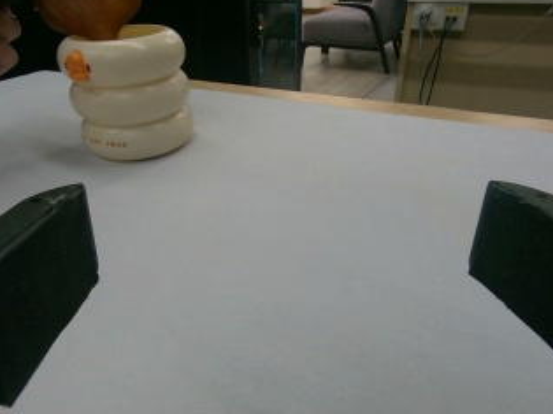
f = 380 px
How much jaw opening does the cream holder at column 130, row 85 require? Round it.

0.10 m

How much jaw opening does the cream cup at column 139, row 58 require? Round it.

0.03 m

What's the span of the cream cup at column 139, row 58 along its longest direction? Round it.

0.10 m

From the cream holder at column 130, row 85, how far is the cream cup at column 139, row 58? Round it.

0.02 m

